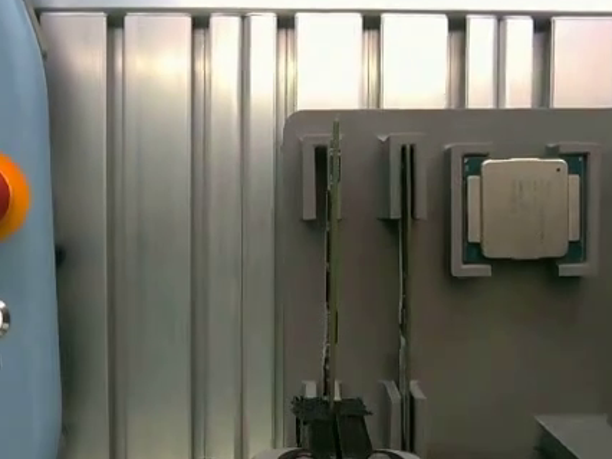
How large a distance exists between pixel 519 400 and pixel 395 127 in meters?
0.139

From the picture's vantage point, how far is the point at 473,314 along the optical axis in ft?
0.853

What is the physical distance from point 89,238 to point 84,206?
0.049 feet

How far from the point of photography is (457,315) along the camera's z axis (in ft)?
0.853

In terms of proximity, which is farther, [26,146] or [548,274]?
[548,274]

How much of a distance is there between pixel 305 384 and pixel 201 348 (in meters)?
0.052

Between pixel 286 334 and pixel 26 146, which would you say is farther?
pixel 286 334

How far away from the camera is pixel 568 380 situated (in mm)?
261

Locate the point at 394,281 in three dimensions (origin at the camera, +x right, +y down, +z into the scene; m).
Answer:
(0.040, 0.024, 0.259)

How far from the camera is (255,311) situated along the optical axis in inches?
10.48

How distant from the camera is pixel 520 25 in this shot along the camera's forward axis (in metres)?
0.265

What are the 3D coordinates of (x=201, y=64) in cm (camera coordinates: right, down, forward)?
(-4.9, -7.8, 26.8)

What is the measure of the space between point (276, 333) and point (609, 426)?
157mm

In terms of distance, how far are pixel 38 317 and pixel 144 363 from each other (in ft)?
0.182

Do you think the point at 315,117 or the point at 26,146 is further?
the point at 315,117

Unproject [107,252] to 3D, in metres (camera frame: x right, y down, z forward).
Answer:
(-0.093, 0.011, 0.264)

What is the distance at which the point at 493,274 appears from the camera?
10.20 inches

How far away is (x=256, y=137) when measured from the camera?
0.265 m

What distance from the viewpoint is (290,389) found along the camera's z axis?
0.264m

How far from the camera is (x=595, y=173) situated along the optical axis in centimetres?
24.8

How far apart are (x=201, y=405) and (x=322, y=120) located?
145 mm
